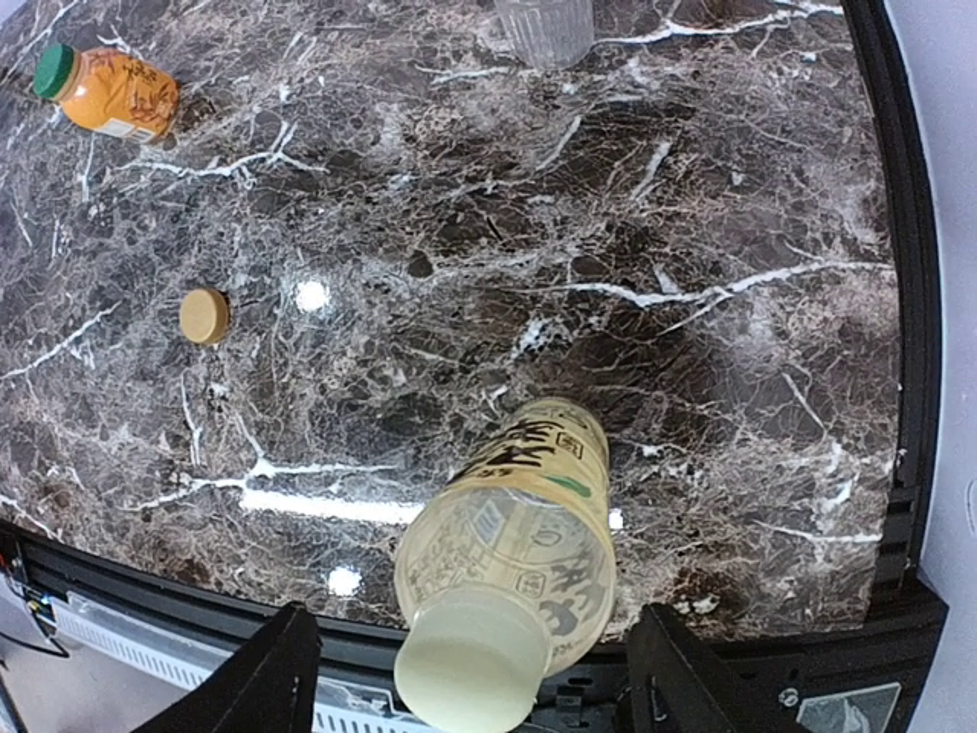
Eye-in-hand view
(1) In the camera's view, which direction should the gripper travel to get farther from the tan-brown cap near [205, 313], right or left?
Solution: right
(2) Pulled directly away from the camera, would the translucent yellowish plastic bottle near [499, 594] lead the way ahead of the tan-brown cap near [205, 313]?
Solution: no
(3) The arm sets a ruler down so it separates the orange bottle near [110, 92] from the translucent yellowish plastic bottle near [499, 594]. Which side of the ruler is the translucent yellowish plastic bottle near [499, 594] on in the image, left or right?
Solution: right
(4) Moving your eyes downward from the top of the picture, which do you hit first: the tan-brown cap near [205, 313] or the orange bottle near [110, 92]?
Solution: the orange bottle
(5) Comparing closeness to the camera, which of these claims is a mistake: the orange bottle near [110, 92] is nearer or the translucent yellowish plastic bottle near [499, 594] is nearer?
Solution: the orange bottle is nearer
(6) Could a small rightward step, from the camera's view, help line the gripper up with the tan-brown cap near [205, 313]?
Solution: no
